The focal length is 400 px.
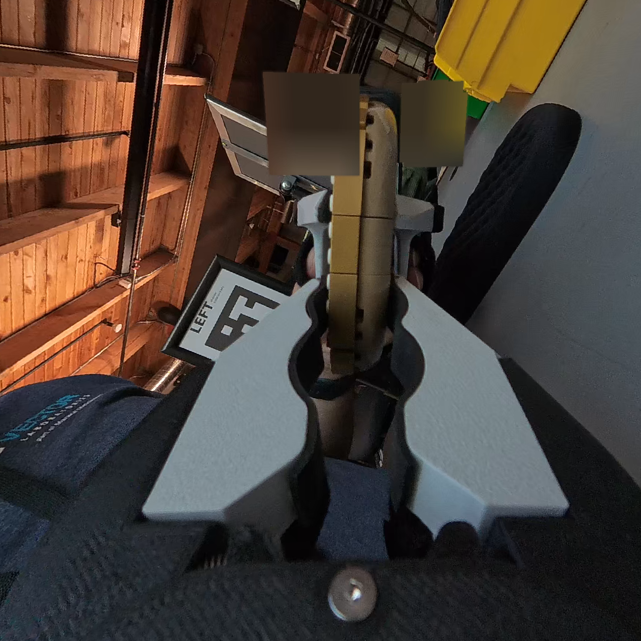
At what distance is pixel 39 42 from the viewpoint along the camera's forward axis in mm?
3096

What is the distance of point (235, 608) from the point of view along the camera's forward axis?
0.051 meters

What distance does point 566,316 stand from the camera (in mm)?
162

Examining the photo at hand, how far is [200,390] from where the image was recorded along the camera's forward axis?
8.9 centimetres

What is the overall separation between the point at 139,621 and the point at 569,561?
2.22 inches

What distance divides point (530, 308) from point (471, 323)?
0.077 meters

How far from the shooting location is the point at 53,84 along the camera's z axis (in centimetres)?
336.1

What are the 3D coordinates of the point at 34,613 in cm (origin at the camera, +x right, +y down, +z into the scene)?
(-3.6, 3.8, 5.7)

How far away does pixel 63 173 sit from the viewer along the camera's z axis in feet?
12.728

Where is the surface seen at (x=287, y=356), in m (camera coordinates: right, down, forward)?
(-0.007, 0.009, 0.097)

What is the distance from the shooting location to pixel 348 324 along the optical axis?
4.74 inches

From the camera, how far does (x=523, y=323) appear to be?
198 mm

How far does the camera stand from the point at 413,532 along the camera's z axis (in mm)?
211

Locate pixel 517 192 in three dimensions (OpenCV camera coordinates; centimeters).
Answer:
(12.4, -7.9, 23.7)
